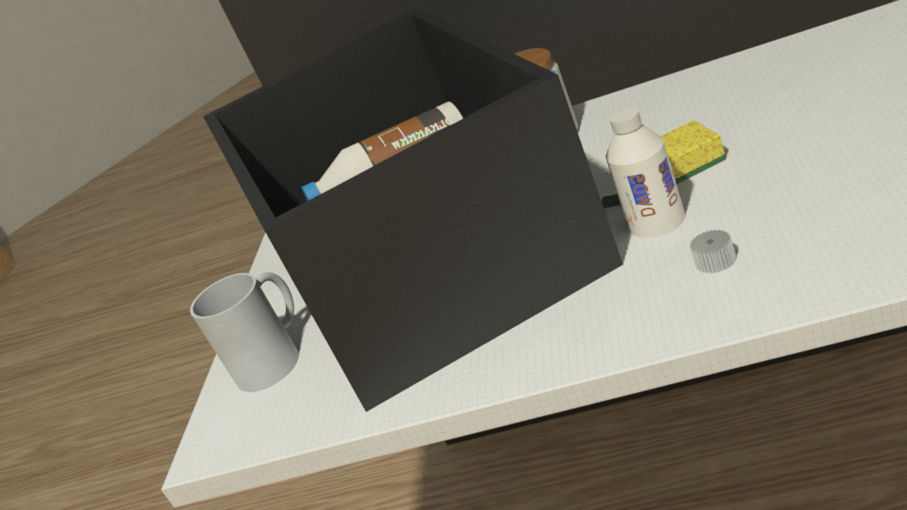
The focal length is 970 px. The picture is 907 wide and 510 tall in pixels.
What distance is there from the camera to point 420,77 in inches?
49.41

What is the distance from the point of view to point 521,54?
126.4cm

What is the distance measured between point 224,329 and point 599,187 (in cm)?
45.9

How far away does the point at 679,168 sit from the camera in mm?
1079

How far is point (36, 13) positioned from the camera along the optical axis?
4.021 meters

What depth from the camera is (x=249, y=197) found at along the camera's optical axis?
3.014ft

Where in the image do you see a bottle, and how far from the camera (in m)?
(643, 176), 0.978 m

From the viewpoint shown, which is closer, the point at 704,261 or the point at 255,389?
the point at 704,261

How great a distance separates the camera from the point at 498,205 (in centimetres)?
91.8

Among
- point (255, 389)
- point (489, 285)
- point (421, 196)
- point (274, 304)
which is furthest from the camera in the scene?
point (274, 304)

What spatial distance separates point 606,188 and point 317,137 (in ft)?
1.223

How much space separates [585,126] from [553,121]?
0.395 metres

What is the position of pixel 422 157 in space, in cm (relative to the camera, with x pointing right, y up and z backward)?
(-2.8, 8.7, -87.2)

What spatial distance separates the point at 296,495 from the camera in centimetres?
201.5

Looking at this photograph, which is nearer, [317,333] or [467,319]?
[467,319]

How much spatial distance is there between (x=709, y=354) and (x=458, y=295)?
9.51 inches

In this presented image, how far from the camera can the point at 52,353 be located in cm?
298.7

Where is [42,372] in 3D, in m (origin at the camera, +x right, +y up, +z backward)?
(-1.229, -0.350, -2.911)
